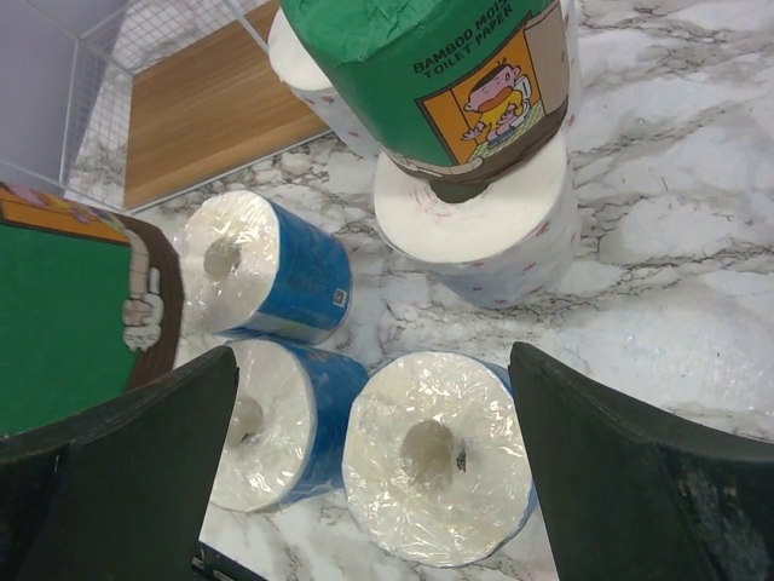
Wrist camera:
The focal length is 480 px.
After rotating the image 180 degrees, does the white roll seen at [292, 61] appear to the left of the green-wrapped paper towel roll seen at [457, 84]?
no
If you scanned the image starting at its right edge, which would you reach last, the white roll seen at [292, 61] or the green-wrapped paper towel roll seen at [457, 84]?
the white roll
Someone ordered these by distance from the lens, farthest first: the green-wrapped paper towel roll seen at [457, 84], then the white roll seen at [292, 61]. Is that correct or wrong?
wrong
